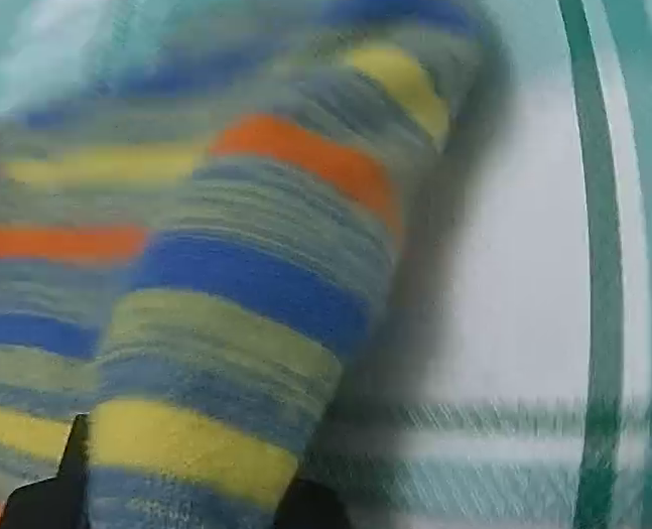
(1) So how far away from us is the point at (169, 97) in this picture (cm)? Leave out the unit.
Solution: 17.0
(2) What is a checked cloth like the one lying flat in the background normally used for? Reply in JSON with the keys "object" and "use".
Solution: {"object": "checked cloth", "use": "covering a surface such as a table"}
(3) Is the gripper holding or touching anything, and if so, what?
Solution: It appears to be holding or touching a soft, striped piece of fabric.
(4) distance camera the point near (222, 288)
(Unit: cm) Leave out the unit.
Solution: 8.8
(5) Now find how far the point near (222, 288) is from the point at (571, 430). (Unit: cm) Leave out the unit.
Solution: 5.8
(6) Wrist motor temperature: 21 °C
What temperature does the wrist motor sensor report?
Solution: 21 °C
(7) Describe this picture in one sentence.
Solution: A striped piece of fabric in blue, yellow, orange and grey-green is seen close up above a white and green checked cloth, with dark gripper parts at the bottom edge.
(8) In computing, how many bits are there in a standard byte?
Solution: Eight bits
